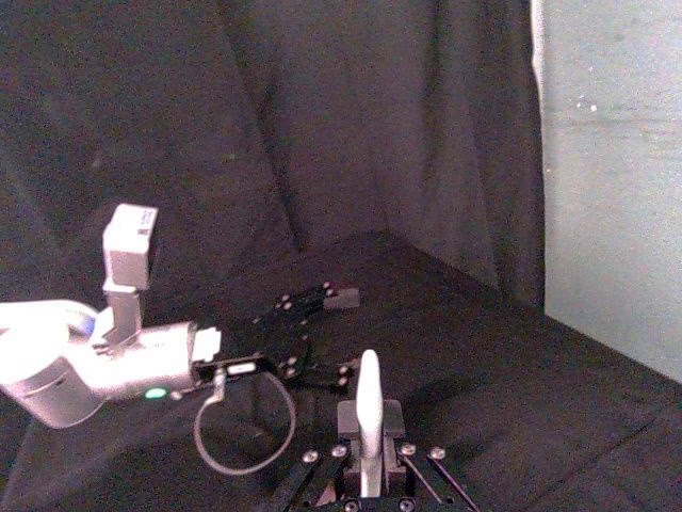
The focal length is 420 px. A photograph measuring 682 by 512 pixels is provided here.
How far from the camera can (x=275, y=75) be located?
0.702 meters

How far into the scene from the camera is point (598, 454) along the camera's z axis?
33.5 centimetres

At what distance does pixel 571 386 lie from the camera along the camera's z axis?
0.401 meters

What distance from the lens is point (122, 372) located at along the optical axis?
0.336 metres

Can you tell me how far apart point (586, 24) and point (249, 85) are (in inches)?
21.18

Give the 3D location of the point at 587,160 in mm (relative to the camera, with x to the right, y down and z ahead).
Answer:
(428, -167, 719)

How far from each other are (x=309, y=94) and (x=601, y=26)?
0.462 metres

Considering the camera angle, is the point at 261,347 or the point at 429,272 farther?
the point at 429,272

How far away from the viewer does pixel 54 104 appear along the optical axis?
627mm

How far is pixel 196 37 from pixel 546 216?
27.94 inches

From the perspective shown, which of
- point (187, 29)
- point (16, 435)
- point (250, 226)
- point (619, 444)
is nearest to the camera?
point (619, 444)

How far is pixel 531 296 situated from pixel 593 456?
59.6cm

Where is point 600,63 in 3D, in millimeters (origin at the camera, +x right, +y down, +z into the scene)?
(403, -299, 643)

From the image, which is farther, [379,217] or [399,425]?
[379,217]

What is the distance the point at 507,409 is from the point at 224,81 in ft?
2.044

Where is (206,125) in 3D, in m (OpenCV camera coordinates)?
(-0.224, -0.220, 0.700)

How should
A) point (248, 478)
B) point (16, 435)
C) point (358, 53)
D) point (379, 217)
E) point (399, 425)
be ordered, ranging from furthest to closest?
1. point (379, 217)
2. point (358, 53)
3. point (16, 435)
4. point (248, 478)
5. point (399, 425)

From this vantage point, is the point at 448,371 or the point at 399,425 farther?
the point at 448,371

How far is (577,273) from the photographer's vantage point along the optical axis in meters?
0.819

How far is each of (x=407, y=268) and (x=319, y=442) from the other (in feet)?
1.164

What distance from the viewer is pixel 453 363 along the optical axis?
0.466 metres

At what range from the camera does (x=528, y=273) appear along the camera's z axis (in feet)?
2.833

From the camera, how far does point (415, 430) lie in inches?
15.57
